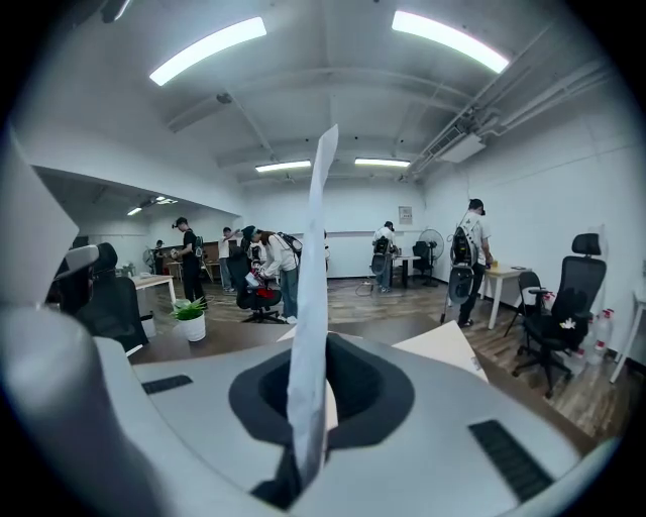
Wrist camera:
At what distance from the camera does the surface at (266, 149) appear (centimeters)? roughly 300.2 centimeters
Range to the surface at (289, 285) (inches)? roughly 81.0 inches
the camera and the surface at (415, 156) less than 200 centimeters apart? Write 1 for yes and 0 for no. 0
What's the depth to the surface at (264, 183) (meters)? roughly 4.365 meters
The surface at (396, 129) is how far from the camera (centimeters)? roughly 242.5 centimeters
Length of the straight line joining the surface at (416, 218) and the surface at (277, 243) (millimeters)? roughly 4320 millimeters
